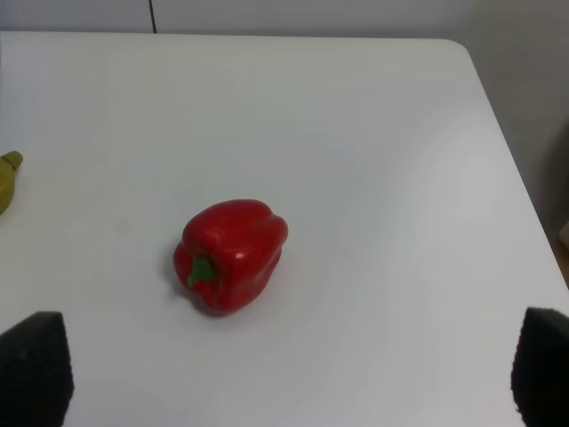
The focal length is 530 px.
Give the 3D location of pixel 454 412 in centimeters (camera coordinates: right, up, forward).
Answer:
(11.8, -13.4, 37.0)

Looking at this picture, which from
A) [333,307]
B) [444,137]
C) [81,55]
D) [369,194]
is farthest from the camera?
[81,55]

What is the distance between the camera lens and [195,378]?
1.265 ft

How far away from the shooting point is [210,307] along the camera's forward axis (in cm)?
39.8

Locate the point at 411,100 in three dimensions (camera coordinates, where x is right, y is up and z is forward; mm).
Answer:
(144, 131, 601)

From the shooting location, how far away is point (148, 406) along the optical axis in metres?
0.37

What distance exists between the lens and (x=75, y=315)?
0.42 metres

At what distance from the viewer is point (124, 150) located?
54.4cm

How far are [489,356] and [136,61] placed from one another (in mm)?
503

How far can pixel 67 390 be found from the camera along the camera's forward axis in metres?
0.12

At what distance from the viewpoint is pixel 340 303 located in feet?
1.40

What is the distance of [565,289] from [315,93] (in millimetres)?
325

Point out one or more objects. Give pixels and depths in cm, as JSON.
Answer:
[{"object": "pepper", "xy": [231, 254], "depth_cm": 37.2}]

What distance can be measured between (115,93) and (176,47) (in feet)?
0.36

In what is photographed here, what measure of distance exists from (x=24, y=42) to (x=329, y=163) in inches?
16.80

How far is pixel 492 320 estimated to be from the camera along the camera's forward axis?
0.42 meters

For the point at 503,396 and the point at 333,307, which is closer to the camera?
the point at 503,396

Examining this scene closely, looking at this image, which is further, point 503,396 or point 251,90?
point 251,90
